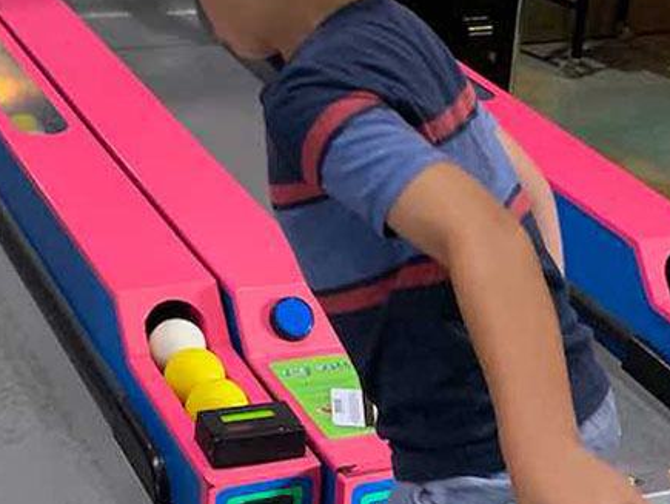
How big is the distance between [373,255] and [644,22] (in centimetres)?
525

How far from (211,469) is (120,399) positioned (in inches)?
12.2

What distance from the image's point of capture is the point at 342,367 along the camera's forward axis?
2221mm

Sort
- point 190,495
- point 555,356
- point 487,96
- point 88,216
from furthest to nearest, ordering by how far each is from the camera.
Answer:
point 487,96
point 88,216
point 190,495
point 555,356

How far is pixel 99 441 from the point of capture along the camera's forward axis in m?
2.24

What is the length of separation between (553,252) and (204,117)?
74.3 inches

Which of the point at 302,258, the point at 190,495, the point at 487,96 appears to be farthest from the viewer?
the point at 487,96

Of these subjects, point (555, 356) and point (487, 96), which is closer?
point (555, 356)

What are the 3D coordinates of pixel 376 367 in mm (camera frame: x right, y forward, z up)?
(36, 1398, -102)

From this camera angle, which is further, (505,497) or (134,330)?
(134,330)

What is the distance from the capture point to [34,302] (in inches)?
101

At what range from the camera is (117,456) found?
220cm

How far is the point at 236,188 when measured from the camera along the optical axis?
2619mm

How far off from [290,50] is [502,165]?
0.68 feet

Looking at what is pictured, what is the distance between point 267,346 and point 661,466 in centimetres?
63

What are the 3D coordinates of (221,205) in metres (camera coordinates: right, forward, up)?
(-0.19, 2.55, 0.08)

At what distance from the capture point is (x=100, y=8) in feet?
12.5

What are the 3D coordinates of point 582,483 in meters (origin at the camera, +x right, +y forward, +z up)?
(0.17, 1.10, -0.16)

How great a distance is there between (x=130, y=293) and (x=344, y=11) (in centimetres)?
99

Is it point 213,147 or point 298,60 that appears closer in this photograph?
point 298,60

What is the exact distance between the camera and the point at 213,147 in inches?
124

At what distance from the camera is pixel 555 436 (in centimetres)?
111

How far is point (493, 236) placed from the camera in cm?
114
